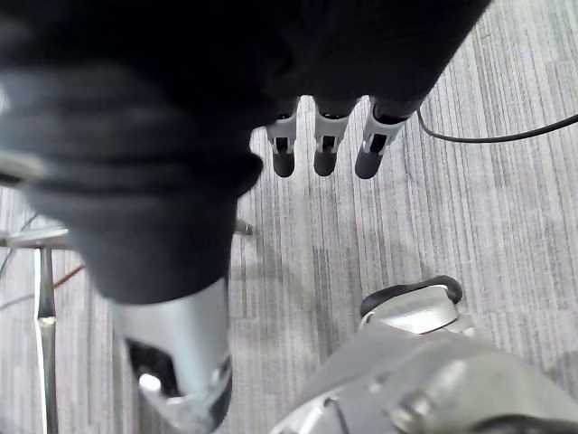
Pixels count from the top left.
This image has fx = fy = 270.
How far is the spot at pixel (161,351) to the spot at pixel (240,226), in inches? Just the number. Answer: 22.9
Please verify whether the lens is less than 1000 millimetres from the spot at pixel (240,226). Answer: yes
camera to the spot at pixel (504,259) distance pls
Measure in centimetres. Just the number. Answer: 49.6
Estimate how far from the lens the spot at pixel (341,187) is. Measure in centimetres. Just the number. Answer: 60.0
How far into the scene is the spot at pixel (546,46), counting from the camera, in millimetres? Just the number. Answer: 499
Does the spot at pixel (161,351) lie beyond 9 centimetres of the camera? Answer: no
